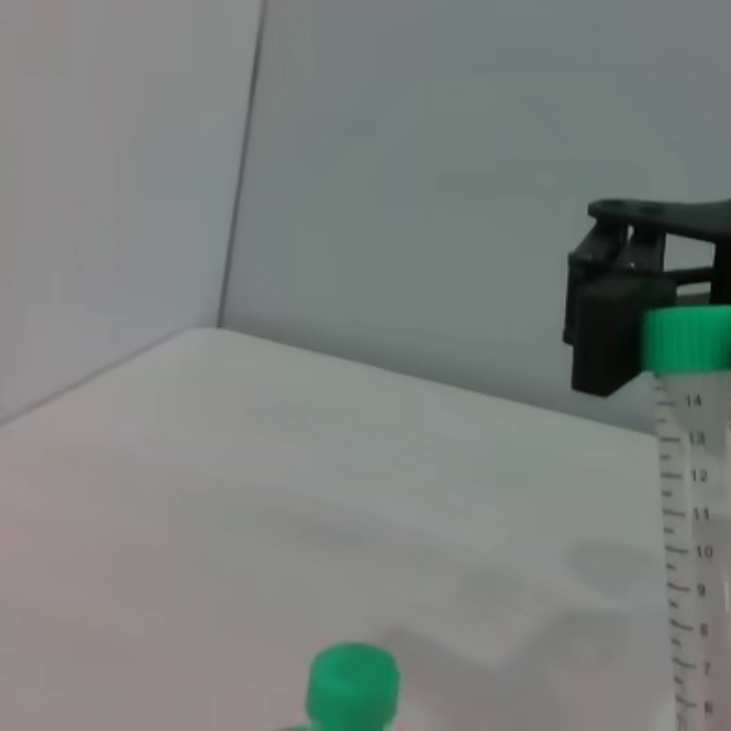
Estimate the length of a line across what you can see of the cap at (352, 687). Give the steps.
Physical size ~ 2.1 cm
Edges: (309, 687), (398, 687)
Size in the image = 398 - 309 = 89 px
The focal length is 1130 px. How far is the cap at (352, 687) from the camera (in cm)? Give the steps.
Distance = focal length * physical size / size in the image = 1130 * 2.1 / 89 = 26.7 cm
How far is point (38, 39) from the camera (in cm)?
53.9
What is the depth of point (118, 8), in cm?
59.9
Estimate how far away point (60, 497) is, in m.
0.544
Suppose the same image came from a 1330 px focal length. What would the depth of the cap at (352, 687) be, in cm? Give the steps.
Distance = focal length * physical size / size in the image = 1330 * 2.1 / 89 = 31.4 cm
